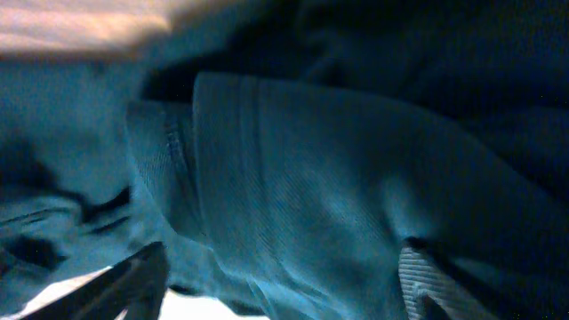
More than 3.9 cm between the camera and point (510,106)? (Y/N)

Y

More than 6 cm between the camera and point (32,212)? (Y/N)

Y

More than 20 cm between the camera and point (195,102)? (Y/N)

N

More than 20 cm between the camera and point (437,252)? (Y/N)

N

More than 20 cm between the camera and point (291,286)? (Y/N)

N

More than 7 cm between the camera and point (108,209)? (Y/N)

Y

